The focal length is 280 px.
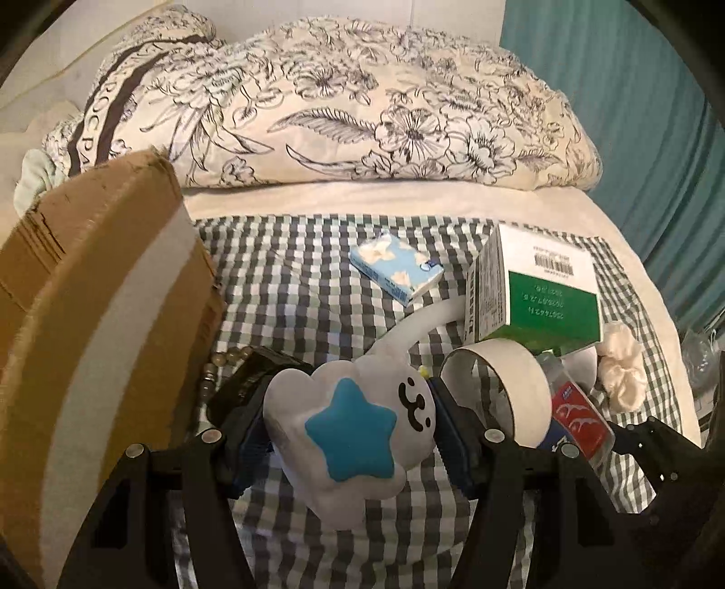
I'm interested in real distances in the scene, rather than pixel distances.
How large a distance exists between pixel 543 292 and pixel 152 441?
0.824 feet

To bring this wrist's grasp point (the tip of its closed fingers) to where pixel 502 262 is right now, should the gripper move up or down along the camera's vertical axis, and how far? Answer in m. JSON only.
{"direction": "up", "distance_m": 0.066}

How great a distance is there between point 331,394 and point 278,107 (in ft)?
1.16

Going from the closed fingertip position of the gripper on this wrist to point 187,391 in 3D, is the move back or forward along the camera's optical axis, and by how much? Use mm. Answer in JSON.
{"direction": "forward", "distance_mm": 30}

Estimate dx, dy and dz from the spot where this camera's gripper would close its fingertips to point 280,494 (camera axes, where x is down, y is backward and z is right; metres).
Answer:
(0.084, -0.018, -0.046)

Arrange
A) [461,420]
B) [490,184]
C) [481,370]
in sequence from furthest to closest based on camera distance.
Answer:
[490,184], [481,370], [461,420]

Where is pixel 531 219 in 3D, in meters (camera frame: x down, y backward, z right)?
(-0.133, -0.331, 0.263)

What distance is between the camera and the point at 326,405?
0.250 ft

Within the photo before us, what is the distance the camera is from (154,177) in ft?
0.37

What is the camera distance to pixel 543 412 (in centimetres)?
11.5

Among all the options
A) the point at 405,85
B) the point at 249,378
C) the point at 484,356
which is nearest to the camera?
the point at 484,356

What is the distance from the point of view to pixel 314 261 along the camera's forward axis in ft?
0.89

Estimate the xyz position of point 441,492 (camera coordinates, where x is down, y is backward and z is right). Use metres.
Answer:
(0.118, -0.147, 0.058)

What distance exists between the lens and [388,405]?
80mm

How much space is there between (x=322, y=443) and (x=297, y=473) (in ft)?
0.06

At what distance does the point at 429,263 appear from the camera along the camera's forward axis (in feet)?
0.81

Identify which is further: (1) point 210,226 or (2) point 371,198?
(2) point 371,198

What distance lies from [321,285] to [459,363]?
13.7 cm

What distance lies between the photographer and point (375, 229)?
30.1cm

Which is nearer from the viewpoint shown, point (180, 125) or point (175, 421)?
point (175, 421)

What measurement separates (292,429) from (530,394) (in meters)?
0.12

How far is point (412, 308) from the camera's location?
0.795 ft

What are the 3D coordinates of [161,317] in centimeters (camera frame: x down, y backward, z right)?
(0.4, -13.1, -10.7)

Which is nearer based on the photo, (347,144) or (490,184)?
(347,144)

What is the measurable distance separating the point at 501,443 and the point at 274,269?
0.764 feet

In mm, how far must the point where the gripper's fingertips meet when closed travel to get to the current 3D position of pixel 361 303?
117

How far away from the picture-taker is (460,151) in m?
0.33
